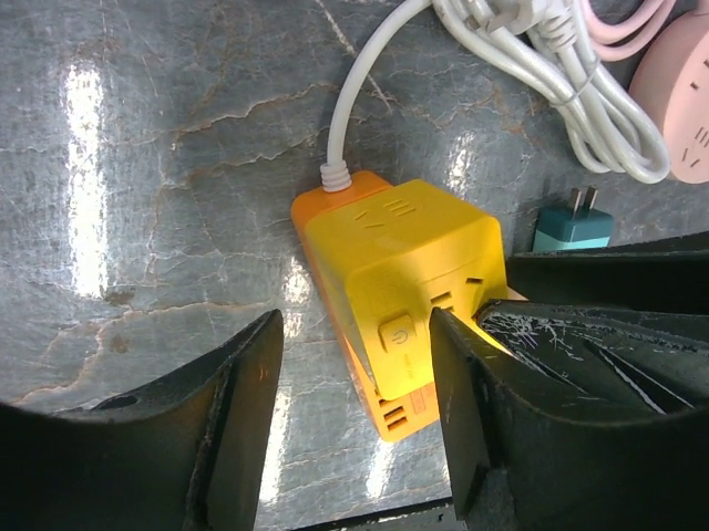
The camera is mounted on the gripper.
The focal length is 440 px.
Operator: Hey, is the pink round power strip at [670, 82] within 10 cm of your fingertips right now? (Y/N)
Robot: N
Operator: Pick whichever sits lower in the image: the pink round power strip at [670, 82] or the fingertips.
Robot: the fingertips
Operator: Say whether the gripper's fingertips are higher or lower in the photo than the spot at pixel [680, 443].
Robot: higher
